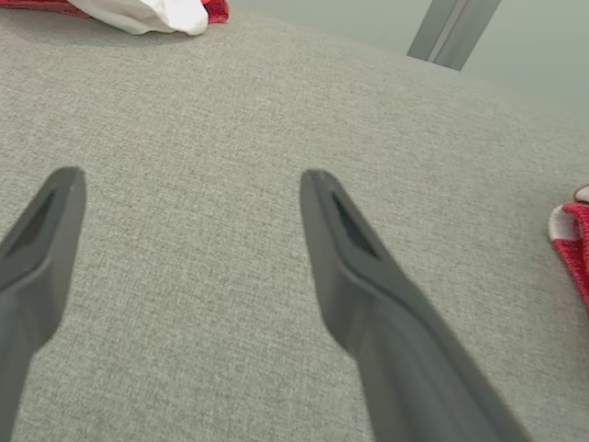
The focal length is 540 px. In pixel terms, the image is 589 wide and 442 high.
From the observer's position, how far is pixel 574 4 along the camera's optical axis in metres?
0.733

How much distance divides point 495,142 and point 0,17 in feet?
1.105

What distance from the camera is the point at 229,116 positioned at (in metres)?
0.301

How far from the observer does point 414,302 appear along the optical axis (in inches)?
3.22

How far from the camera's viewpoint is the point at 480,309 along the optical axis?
0.256 meters

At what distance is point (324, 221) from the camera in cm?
9.5

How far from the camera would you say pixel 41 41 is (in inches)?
12.11

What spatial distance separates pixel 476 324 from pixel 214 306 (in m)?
0.111

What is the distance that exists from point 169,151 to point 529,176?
0.217 m

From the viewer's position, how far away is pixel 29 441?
0.531ft

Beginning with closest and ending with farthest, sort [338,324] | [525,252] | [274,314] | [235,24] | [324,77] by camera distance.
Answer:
[338,324]
[274,314]
[525,252]
[324,77]
[235,24]

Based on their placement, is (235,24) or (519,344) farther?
(235,24)

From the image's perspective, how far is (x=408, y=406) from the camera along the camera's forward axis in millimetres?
71

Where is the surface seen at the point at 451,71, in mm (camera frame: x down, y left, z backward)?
(-124, -127, -468)

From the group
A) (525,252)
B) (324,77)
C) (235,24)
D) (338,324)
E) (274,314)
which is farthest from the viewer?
(235,24)

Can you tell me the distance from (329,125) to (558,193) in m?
0.136

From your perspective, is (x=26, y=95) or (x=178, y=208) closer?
(x=178, y=208)

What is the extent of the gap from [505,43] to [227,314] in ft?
2.278

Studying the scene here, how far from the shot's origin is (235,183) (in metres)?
0.262

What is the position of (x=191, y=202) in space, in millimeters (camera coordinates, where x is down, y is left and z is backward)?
(-8, 47, -245)

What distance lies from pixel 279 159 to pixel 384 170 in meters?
0.060

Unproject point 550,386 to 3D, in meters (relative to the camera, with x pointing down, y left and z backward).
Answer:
(0.063, -0.097, -0.240)
